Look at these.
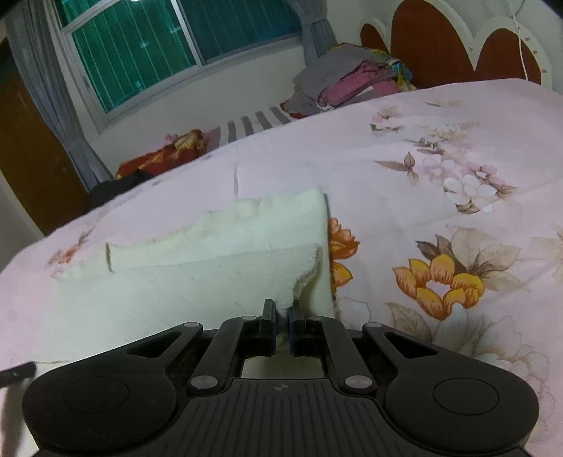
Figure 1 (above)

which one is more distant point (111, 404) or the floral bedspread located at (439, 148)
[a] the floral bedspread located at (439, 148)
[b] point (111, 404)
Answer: a
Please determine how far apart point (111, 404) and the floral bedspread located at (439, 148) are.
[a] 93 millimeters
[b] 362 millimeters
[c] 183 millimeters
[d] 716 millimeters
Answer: b
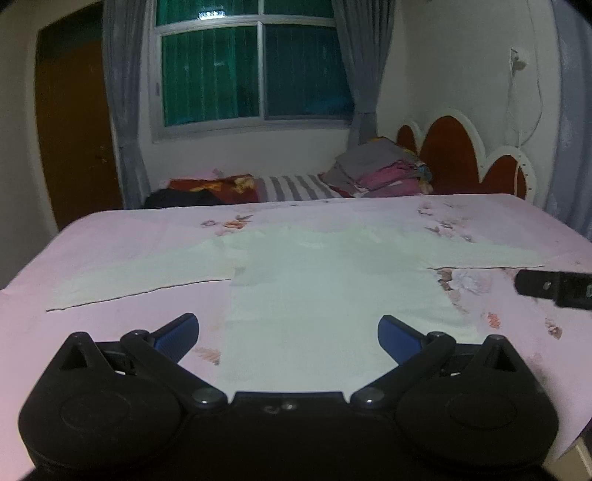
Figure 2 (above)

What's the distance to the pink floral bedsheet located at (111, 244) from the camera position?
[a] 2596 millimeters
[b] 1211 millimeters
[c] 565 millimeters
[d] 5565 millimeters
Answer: c
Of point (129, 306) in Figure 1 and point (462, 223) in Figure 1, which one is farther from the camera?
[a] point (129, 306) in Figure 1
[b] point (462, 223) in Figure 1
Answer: a
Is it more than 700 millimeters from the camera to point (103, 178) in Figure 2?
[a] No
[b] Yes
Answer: b
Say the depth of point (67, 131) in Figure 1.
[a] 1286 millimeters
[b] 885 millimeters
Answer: a
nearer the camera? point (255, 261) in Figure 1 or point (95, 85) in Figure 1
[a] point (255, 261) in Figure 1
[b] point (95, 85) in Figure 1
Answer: a
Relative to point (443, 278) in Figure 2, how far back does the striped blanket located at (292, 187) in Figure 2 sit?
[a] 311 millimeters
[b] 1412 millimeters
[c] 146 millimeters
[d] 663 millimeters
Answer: b
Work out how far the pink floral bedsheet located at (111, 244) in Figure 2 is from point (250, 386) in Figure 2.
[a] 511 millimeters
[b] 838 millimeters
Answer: a
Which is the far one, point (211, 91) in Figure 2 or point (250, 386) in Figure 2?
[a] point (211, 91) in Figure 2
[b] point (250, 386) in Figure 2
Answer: a
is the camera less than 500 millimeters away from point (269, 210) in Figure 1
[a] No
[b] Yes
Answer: b
